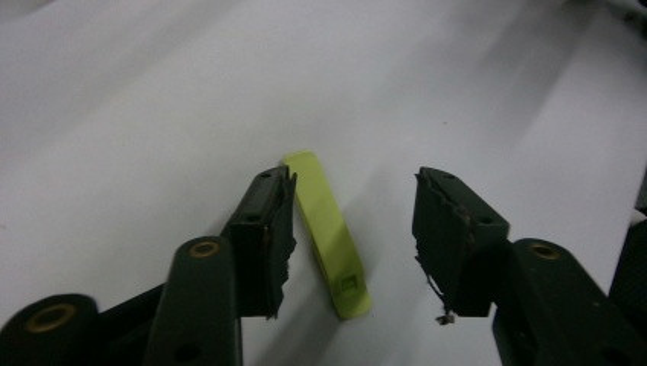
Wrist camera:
For a two-finger grasp, how wide is the lime-green strip?
1. 1.2 cm
2. 2.5 cm
1.
What's the real length of the lime-green strip, longest dimension?
1. 6.6 cm
2. 3.4 cm
3. 12.8 cm
1.
In this picture, how far from the camera is the lime-green strip?
1. 3.7 cm
2. 6.6 cm
3. 21.4 cm
4. 11.9 cm
4.
